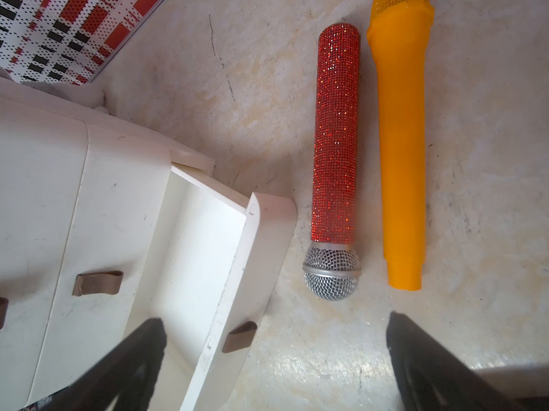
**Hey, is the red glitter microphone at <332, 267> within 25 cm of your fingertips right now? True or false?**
True

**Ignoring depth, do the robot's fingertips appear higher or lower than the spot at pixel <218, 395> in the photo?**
The robot's fingertips are higher in the photo.

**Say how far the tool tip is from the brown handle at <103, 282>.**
Distance is 19.7 cm.

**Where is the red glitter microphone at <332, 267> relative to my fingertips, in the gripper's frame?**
It's 4.7 cm right, 4.2 cm down and 8.9 cm forward.

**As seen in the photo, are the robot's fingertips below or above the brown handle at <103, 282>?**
In the photo, the robot's fingertips are below the brown handle at <103, 282>.

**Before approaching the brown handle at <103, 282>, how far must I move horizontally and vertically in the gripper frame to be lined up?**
The in-plane displacement from the gripper axis to the brown handle at <103, 282> amounts to 15.7 cm left and 6.7 cm down.

